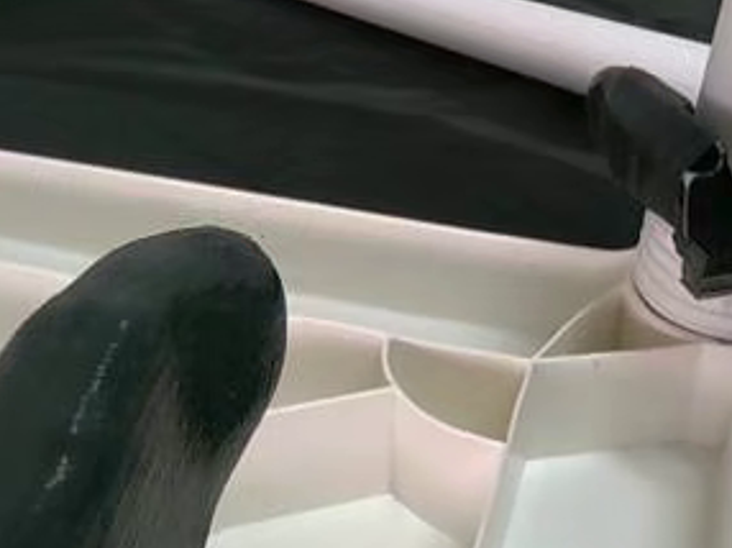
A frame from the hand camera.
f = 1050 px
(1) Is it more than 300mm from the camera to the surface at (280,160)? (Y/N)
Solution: Y
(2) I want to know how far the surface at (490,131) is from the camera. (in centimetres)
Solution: Roughly 43.7cm.
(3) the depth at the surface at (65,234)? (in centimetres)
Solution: I'd estimate 31.3cm.
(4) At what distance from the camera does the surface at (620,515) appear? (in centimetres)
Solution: The camera is 24.6cm from the surface at (620,515).
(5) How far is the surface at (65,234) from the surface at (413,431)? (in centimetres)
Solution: roughly 12.9cm
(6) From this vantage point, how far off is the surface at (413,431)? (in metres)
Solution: It's about 0.247m away.
